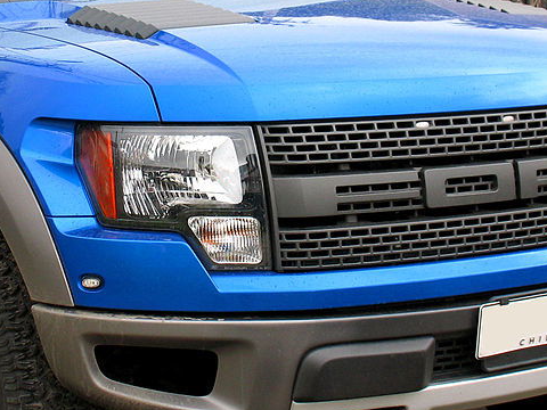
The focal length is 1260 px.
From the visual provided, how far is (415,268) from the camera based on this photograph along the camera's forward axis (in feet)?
9.28

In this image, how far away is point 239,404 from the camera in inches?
107

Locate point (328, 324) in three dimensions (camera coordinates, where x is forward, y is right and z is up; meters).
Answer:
(2.71, 0.12, -0.25)

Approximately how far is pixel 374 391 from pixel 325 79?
2.26 feet

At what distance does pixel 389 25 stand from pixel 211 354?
39.4 inches

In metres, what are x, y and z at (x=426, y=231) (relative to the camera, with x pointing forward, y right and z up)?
(2.85, 0.34, -0.06)

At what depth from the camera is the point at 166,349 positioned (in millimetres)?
2865

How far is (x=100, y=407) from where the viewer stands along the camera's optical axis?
9.45 ft

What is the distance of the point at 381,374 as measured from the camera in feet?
8.99

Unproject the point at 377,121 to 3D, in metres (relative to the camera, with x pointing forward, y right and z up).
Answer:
(2.79, 0.23, 0.18)

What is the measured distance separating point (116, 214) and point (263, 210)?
322 mm

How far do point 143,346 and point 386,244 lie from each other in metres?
0.58

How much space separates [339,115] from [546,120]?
56 centimetres

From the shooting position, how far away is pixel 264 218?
2721 millimetres

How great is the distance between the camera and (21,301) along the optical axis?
293 centimetres

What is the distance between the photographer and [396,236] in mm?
2820

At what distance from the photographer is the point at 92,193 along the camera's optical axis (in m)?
2.77

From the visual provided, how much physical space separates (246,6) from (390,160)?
2.93ft
